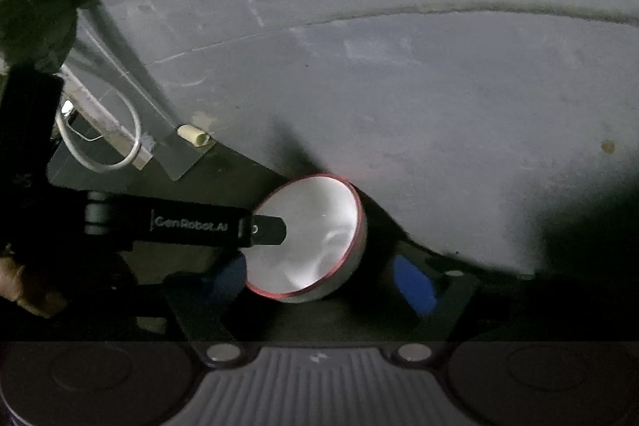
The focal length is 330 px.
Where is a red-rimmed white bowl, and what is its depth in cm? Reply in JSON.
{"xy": [321, 211], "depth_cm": 17.1}
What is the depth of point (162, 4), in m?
0.148
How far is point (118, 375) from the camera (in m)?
0.041
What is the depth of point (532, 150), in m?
0.067
